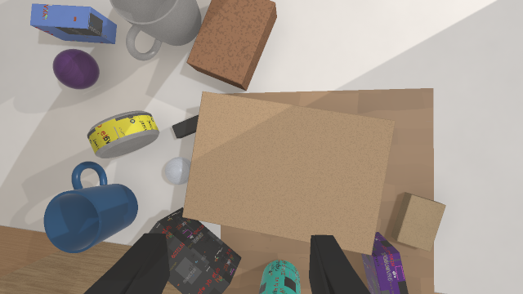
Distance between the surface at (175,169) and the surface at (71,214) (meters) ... 0.159 m
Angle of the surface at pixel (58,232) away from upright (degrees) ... 1 degree
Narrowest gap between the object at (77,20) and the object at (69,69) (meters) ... 0.021 m
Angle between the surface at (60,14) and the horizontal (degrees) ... 0 degrees
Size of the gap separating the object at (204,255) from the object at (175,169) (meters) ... 0.036 m
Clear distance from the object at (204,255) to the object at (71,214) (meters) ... 0.046 m
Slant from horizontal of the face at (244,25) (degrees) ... 0 degrees
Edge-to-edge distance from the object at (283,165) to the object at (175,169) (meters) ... 0.016 m
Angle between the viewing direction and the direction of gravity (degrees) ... 6 degrees
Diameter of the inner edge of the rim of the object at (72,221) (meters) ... 0.071 m
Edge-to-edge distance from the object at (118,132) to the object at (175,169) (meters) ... 0.038 m
